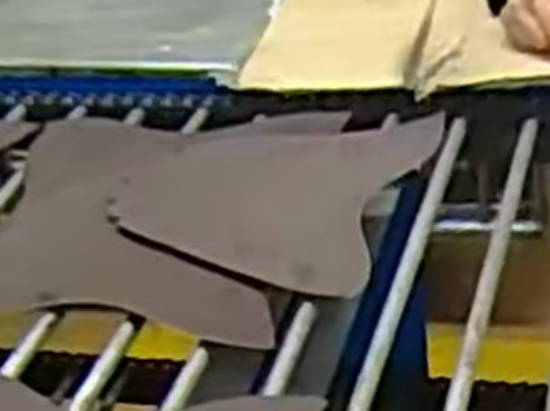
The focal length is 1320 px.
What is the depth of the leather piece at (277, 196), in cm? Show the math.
Edge pixels: (116, 190), (432, 155)
Physical size ≈ 24.2 cm
Size in the image = √((432 − 116)² + (190 − 155)²) = 318 px
Depth = focal length × physical size ÷ size in the image = 1320 × 24.2 ÷ 318 = 100.5 cm
